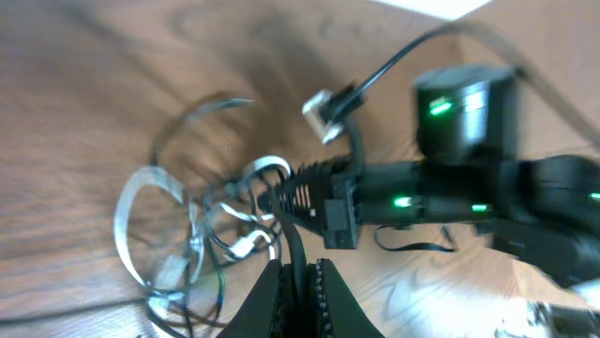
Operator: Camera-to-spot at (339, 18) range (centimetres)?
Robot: 53.5 cm
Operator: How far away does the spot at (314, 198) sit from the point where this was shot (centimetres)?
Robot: 26.9 cm
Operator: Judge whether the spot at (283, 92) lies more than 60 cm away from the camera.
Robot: no
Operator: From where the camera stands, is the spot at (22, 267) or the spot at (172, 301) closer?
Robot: the spot at (22, 267)
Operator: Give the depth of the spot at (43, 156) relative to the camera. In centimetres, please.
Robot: 25.4 cm
